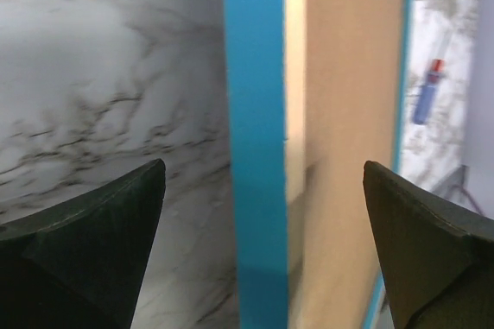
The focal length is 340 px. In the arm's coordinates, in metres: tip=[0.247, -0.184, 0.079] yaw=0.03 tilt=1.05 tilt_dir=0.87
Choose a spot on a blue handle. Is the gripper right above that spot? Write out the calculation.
Blue handle: at (423, 109)
Spot straight below the gripper: (178, 145)
Error right in the picture ~ 0.388 m
Error up in the picture ~ -0.016 m (as if seen from straight overhead; perspective puts the point's pixel above the landing spot)
Picture right, in the arm's axes = (cos(yaw), sin(yaw)) = (cos(0.03), sin(0.03)) = (1.000, 0.030)
Picture up, in the arm's axes = (-sin(yaw), cos(yaw)) = (-0.030, 1.000)
Move = error right * picture right + error up * picture up = 0.388 * (1.000, 0.030) + (-0.016) * (-0.030, 1.000) = (0.388, -0.004) m
Target = tip + move = (0.247, -0.184) + (0.388, -0.004) = (0.635, -0.188) m
Length of the move = sqrt(0.388**2 + (-0.004)**2) = 0.388 m
Lined up (within 0.02 m)? 0.388 >= 0.02, so no
